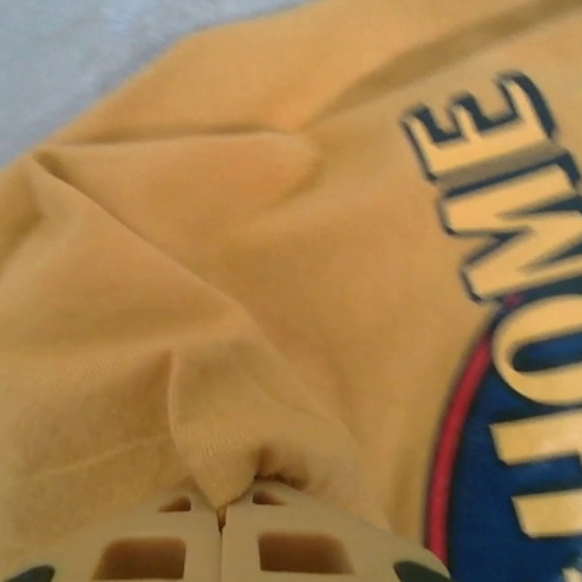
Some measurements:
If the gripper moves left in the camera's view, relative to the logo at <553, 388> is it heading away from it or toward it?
Away from it
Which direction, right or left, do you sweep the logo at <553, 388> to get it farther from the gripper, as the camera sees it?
Right
